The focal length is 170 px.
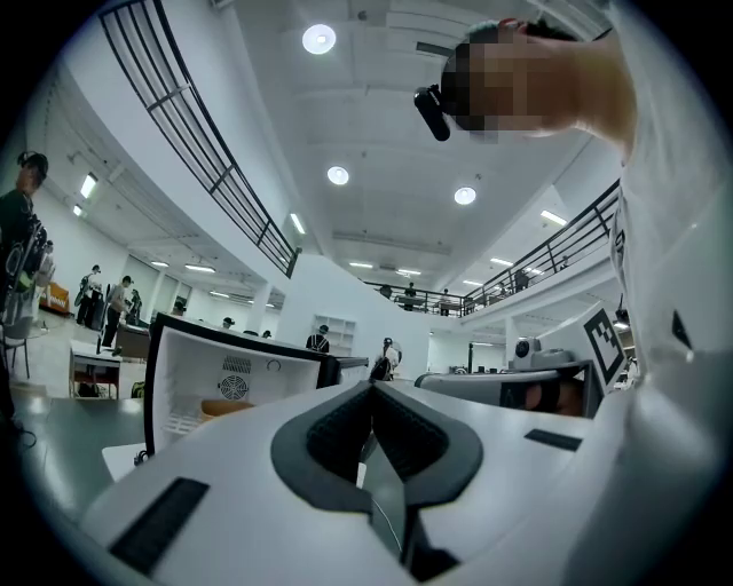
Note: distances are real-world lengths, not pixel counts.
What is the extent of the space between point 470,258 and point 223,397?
6.736 metres

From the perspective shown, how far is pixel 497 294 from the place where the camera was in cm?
430.4

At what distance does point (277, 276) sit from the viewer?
399.6 cm

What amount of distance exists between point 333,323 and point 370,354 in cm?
110.3

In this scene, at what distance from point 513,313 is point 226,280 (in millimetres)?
7437

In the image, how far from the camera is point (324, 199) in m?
4.636

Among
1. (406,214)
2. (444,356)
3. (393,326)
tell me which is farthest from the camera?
(444,356)

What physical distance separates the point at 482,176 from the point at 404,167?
186.0 cm

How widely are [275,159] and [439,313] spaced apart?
6577 mm

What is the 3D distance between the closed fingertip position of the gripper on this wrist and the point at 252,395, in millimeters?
607

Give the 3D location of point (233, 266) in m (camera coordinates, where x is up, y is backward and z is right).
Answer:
(0.624, -3.167, -2.952)

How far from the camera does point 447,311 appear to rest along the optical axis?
5.814m

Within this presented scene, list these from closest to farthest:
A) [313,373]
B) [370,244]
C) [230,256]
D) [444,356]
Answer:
[313,373]
[230,256]
[444,356]
[370,244]

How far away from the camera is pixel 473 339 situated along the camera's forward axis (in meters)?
5.582

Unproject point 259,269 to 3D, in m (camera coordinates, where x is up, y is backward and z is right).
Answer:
(0.541, -3.323, -2.347)

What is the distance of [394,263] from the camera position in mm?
6877

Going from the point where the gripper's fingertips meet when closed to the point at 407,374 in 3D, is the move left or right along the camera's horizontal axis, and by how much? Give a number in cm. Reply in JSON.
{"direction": "right", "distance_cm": 86.5}

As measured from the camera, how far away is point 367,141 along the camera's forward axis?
302.8cm

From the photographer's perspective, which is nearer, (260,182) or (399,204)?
(260,182)

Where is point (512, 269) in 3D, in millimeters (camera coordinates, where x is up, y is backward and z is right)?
(663, -3754, 3754)

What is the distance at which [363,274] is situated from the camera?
6987mm

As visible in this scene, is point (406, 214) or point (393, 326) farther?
point (406, 214)

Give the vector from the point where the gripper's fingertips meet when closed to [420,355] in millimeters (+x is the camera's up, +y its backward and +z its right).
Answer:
(-1439, -3912, 1260)

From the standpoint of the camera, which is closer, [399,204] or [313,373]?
[313,373]

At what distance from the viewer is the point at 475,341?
5.546m

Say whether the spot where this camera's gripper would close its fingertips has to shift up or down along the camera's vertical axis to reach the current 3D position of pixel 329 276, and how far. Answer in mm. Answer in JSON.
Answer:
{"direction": "up", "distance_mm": 545}

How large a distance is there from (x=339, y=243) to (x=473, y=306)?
526.1cm
